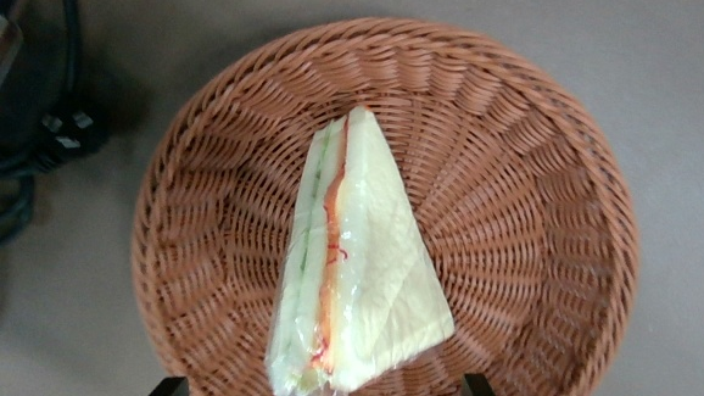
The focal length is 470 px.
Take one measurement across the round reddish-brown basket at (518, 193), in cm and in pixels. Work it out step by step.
Actual span ≈ 29.0 cm
Opposite edges: (133, 249), (637, 249)
Span in the image = 637 - 133 = 504 px
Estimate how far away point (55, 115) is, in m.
0.28
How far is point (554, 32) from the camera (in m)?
0.29
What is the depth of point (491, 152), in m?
0.30
